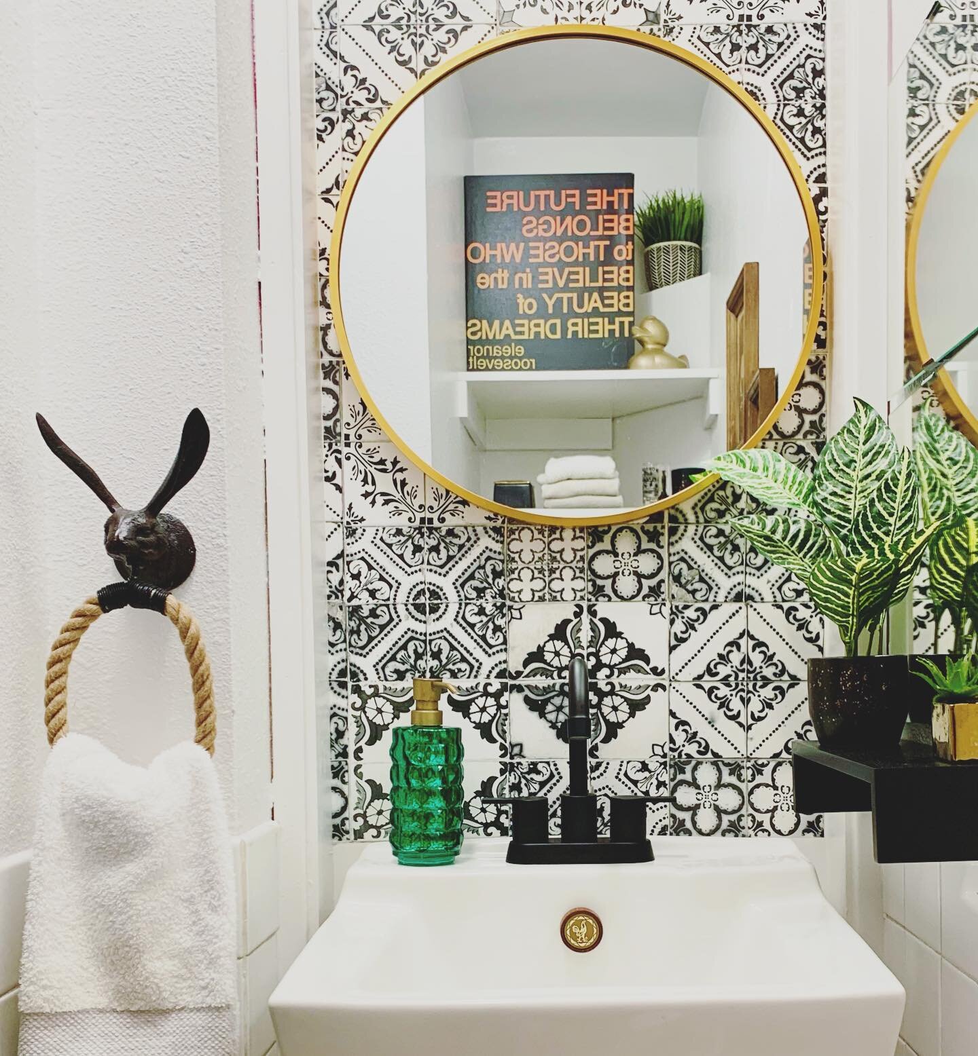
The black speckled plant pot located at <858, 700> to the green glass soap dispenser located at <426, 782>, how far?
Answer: 0.49 m
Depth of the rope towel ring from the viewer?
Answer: 1.52 m
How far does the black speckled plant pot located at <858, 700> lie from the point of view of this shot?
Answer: 1.58 m
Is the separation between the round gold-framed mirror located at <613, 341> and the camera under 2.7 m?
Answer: Yes
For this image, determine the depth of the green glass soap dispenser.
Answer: 1.78 m
